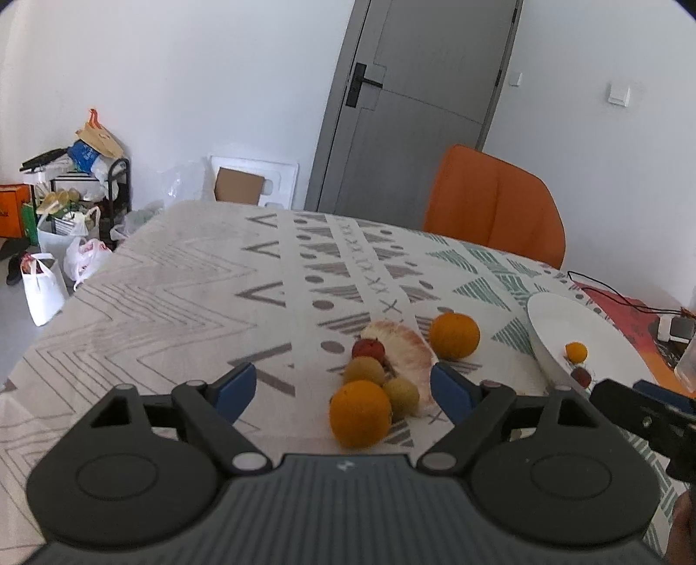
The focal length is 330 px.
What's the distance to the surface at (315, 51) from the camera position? about 47.9 in
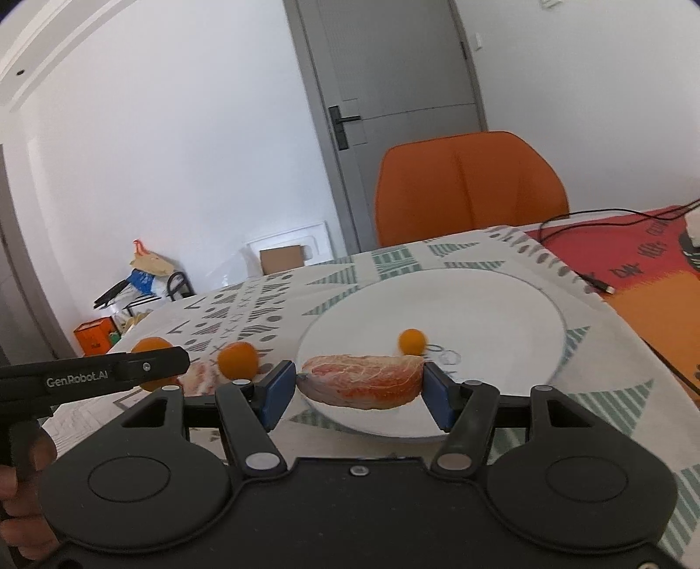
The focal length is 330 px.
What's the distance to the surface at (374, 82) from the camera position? about 55.2 in
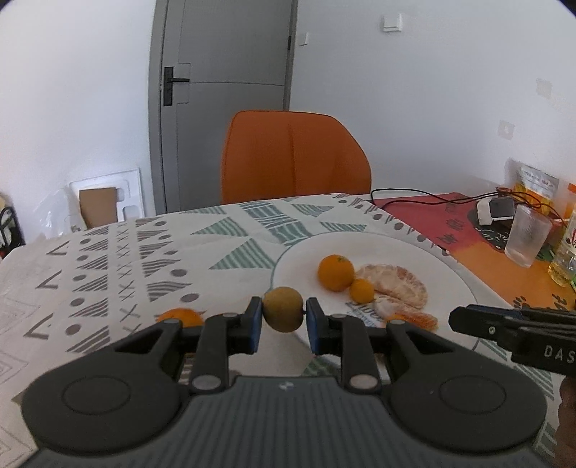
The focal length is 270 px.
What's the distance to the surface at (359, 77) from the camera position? about 40.6 in
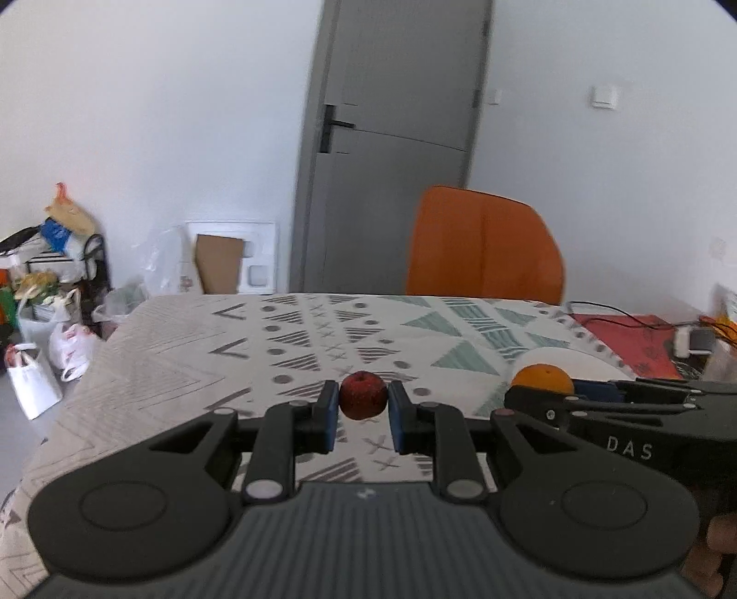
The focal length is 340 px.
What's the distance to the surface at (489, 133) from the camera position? about 58.1 in
